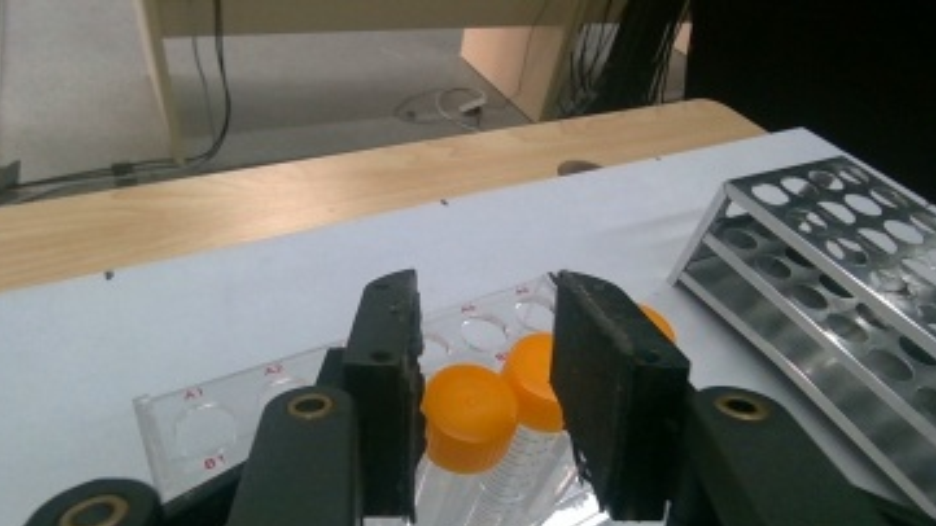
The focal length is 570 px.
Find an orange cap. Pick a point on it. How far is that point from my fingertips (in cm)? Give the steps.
Where the fingertips would meet: pixel (480, 321), depth ≈ 11.2 cm
Orange cap: pixel (470, 408), depth ≈ 9.9 cm
Forward = object depth − fingertip depth = 9.9 − 11.2 = -1.3 cm
Right of the fingertips ≈ -0.3 cm
Down from the fingertips ≈ 1.5 cm
Straight-line distance = √(forward² + right² + down²) = √((-1.3)² + (-0.3)² + 1.5²) = 2.0 cm
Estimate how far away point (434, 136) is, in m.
1.744
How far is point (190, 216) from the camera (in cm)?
35.8
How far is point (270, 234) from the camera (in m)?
0.356
